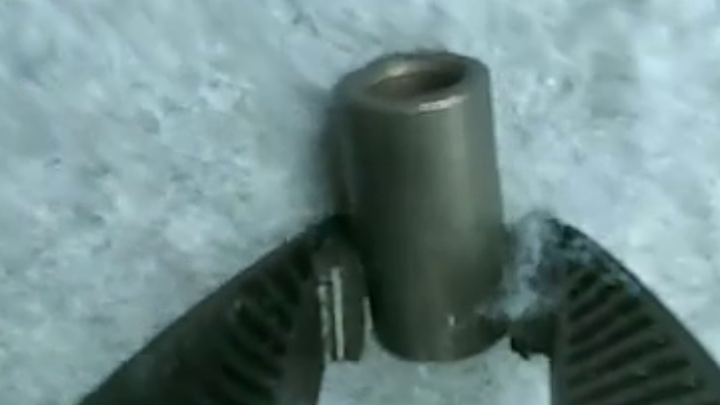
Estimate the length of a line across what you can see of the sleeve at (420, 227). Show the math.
Actual size: about 3.8 cm
Edge pixels: (402, 52), (435, 359)
Apparent size = sqrt((435 - 402)^2 + (359 - 52)^2) = 309 px
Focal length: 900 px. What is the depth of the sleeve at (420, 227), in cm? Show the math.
Distance from the camera = focal length * actual size / apparent size = 900 * 3.8 / 309 = 11.1 cm
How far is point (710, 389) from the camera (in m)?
0.091
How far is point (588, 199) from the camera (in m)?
0.117
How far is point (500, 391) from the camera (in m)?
0.129
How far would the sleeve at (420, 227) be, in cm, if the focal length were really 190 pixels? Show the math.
Distance from the camera = focal length * actual size / apparent size = 190 * 3.8 / 309 = 2.3 cm
